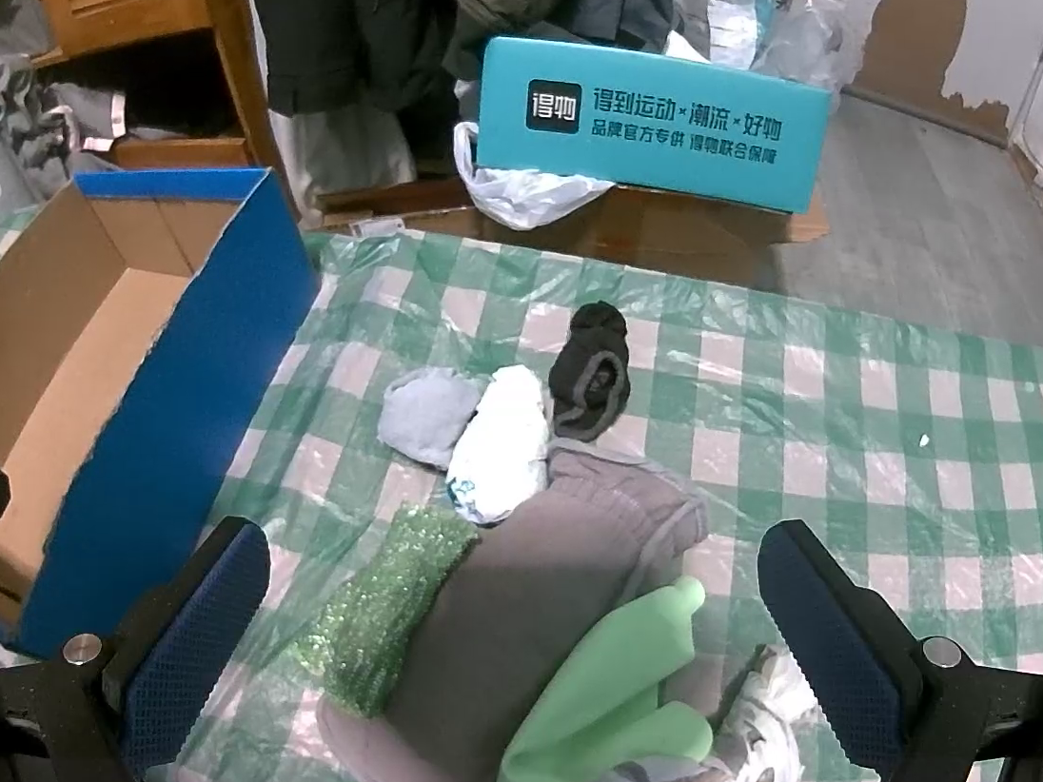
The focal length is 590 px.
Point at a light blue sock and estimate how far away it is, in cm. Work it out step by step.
Location: (430, 418)
Edges: (386, 390), (464, 428)
Size in the image = √((464 - 386)² + (428 - 390)²) = 87 px
True size ≈ 4.6 cm
Depth = focal length · true size / size in the image = 590 · 4.6 / 87 = 31.2 cm
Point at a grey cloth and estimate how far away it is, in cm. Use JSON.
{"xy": [540, 584], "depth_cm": 24.8}
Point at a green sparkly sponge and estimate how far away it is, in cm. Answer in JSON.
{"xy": [387, 603], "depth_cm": 23.9}
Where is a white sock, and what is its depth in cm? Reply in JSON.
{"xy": [501, 441], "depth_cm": 30.6}
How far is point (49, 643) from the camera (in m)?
0.178
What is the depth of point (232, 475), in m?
0.328
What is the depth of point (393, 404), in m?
0.301
